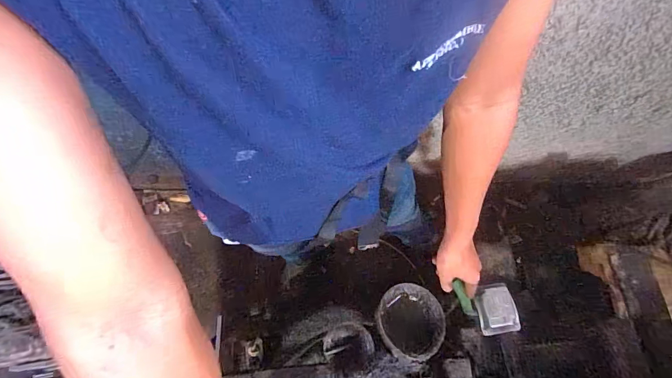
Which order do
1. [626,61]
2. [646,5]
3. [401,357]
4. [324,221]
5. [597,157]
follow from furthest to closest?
[597,157]
[626,61]
[646,5]
[401,357]
[324,221]

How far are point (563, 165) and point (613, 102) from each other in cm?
39.8

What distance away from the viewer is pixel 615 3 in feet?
2.258

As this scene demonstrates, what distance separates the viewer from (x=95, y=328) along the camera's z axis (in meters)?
0.232

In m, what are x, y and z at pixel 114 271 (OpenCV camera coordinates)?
(-0.128, 0.048, 0.222)

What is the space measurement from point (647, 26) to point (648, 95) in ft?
0.992

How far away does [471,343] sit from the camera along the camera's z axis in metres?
0.708

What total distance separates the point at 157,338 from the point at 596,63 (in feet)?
3.322

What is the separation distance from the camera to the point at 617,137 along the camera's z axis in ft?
3.817

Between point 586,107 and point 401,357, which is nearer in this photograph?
point 401,357

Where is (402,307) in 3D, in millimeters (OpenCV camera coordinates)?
(121, 216, 679)

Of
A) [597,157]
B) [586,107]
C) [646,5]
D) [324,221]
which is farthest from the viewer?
[597,157]

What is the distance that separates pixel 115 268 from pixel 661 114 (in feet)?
4.472

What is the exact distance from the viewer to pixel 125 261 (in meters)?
0.227

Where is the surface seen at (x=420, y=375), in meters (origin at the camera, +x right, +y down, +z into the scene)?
(0.137, 0.303, 0.606)

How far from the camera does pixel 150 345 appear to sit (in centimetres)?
26.0

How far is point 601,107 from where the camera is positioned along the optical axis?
1016 mm

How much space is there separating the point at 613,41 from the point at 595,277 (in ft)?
2.977

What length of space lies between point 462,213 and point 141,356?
1.335 ft

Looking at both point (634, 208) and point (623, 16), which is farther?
point (634, 208)

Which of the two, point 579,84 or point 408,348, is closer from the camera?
point 408,348

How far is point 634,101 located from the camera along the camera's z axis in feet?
3.238

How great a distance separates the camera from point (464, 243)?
53.6cm
